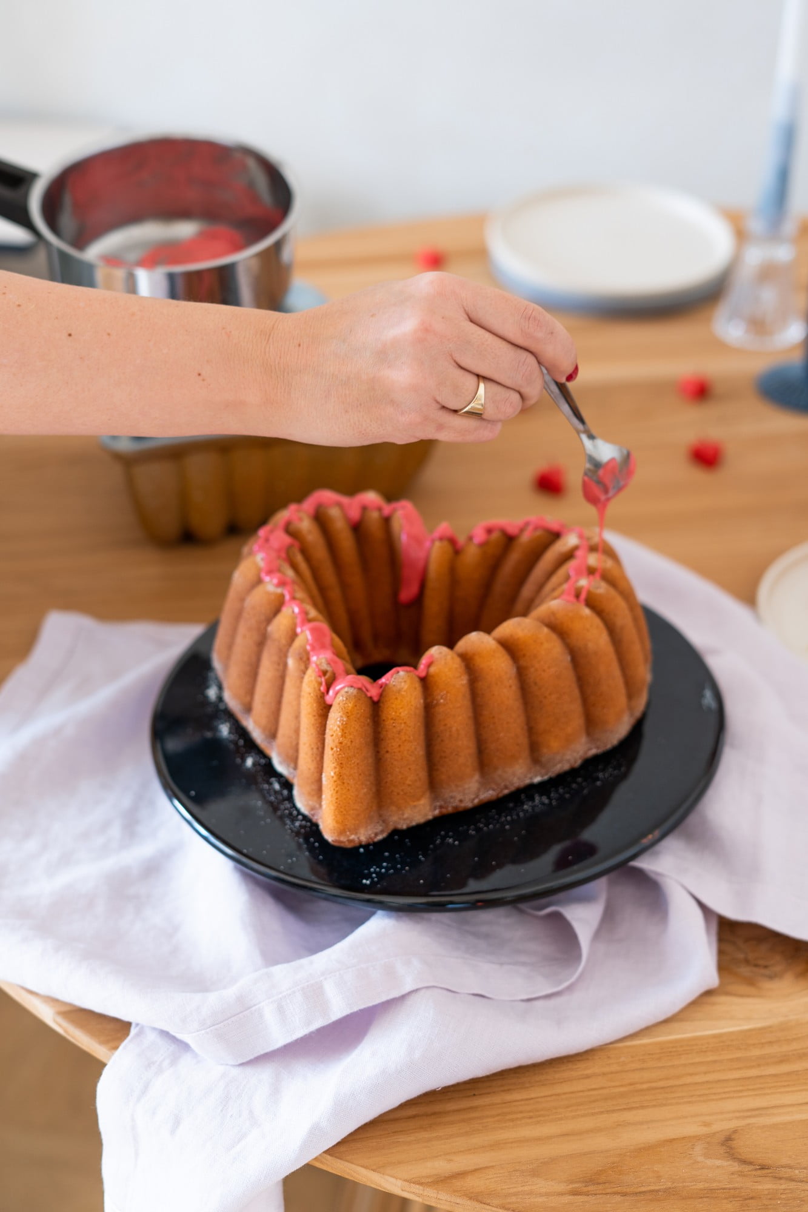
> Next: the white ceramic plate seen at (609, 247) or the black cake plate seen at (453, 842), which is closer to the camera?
the black cake plate
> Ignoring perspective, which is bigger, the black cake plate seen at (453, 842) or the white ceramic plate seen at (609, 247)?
the black cake plate
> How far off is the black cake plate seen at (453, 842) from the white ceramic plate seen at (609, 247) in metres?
around 0.712 m
